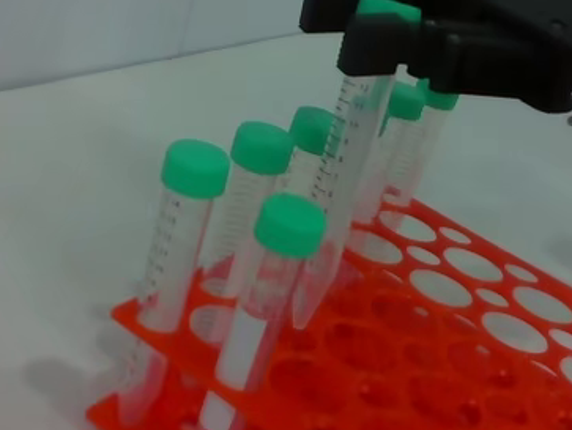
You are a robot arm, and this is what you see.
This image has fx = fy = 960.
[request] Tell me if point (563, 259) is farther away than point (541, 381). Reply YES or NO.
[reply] YES.
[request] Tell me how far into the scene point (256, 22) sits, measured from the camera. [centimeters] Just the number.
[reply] 77.3
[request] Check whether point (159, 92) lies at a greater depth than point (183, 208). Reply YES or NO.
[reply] YES.
